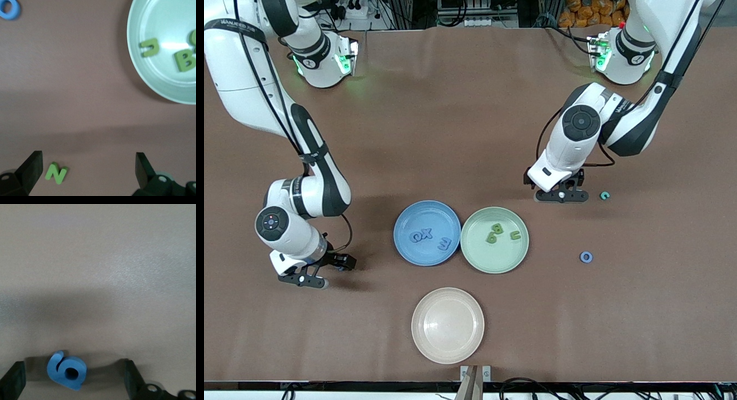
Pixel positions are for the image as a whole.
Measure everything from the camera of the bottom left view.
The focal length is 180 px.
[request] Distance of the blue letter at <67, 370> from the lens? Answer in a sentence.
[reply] The z-distance from the camera to the blue letter at <67, 370> is 14.6 cm.
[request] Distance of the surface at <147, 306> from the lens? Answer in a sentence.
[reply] The z-distance from the camera to the surface at <147, 306> is 14.8 cm.
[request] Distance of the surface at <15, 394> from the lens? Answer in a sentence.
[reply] The z-distance from the camera to the surface at <15, 394> is 12.5 cm.
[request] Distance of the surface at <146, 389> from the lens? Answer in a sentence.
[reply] The z-distance from the camera to the surface at <146, 389> is 10.7 cm.
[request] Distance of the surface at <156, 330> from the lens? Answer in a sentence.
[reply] The z-distance from the camera to the surface at <156, 330> is 14.9 cm.
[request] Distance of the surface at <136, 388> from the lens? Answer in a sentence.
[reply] The z-distance from the camera to the surface at <136, 388> is 11.7 cm.
